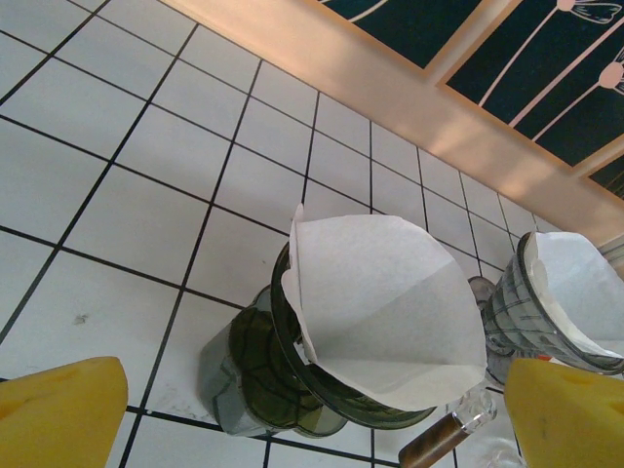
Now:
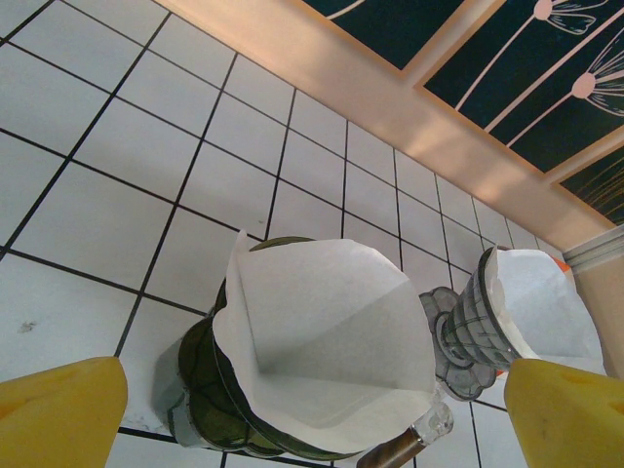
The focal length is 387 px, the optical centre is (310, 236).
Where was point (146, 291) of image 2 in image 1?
[187, 285]
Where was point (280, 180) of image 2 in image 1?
[308, 180]
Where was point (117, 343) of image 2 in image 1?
[163, 335]
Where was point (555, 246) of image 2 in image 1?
hidden
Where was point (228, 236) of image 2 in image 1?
[263, 233]
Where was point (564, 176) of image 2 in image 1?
[592, 169]
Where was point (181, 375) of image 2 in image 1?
[233, 358]
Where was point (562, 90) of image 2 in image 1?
[588, 80]
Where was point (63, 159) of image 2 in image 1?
[106, 163]
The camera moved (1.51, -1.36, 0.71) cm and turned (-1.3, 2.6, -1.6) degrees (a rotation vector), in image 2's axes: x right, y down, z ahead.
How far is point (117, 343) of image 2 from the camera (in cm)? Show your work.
In image 1: (163, 335)
Lens distortion: small
With the camera's turn undone = (163, 335) rotated by (1.3, -2.6, 1.6) degrees = (141, 323)
Disparity in x = 141 - 117 = 24 px
Pixels from centre = 141 - 310 = -169 px
Depth = (focal length * move right - pixels from centre * move ahead) / disparity = (387 * 1.51 - (-169) * 0.71) / 24 = (584.37 - (-119.99)) / 24 = 704.36 / 24 = 29.3 cm
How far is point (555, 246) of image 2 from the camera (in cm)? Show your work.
In image 1: hidden, so can't triangulate
Depth by eye ≈ 86.0 cm
